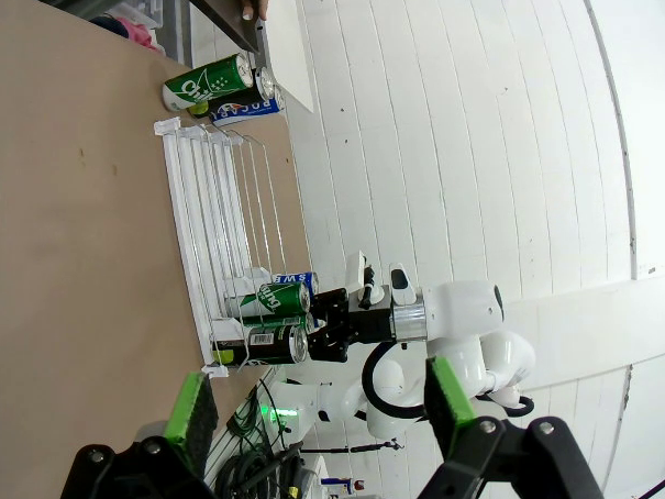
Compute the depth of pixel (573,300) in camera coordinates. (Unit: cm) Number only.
189.8
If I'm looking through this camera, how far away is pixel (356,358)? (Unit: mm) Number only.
2121
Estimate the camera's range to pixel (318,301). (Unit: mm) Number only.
668
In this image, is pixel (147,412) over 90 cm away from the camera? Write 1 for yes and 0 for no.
0
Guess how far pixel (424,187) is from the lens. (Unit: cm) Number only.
201.0
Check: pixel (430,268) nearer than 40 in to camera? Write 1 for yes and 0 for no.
0
